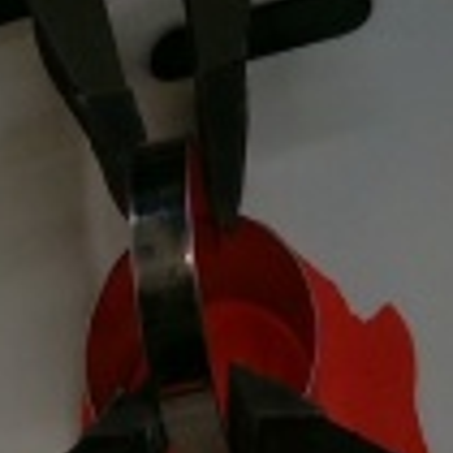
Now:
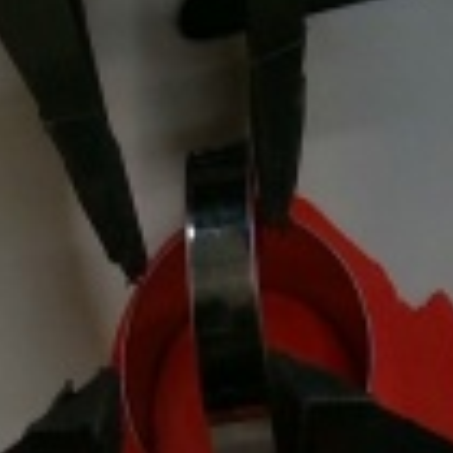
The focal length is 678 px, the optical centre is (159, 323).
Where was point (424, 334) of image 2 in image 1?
[373, 344]
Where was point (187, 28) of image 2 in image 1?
[157, 69]
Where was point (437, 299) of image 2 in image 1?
[386, 312]
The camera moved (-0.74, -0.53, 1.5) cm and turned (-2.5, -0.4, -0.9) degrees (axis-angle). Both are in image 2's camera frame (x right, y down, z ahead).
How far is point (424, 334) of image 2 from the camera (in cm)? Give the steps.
Same point in image 1: (373, 344)
Lens distortion: small
With the camera's turn undone = (373, 344) rotated by (2.5, 0.4, 0.9) degrees = (378, 318)
Shift in x = 378 - 424 = -46 px
Pixels from centre = 378 - 159 = 219 px
Depth = (focal length * move right - pixels from centre * move ahead) / shift = (678 * (-0.74) - 219 * 1.5) / (-46) = (-501.72 - 328.5) / (-46) = -830.22 / (-46) = 18.0 cm
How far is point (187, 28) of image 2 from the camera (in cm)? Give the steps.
Same point in image 1: (157, 69)
Lens distortion: small, but non-square pixels can throw off triangulation
Depth by eye ≈ 25.4 cm
